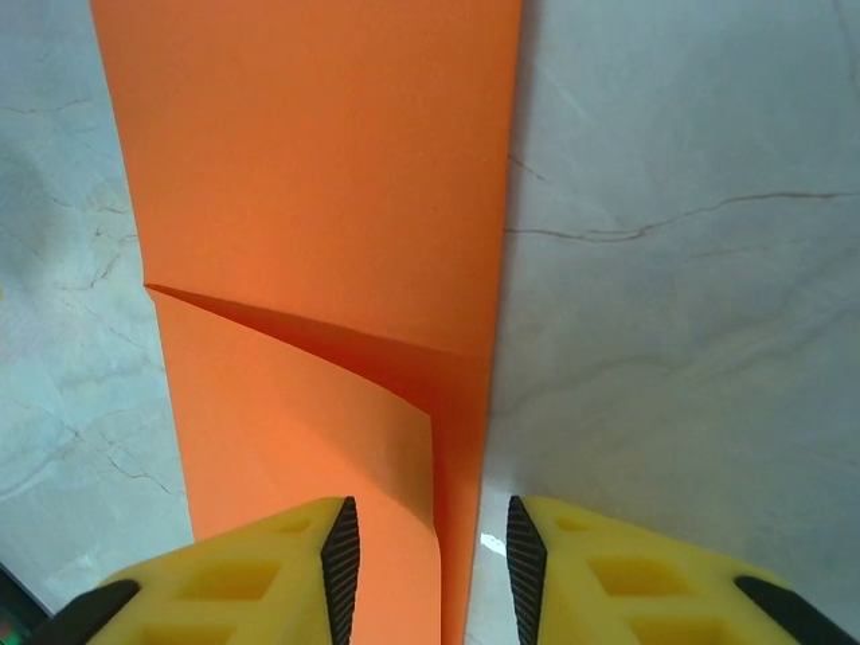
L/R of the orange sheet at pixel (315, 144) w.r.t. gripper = left
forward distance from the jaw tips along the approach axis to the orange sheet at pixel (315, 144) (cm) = 3.1
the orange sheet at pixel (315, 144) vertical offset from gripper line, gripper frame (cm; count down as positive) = -6.0
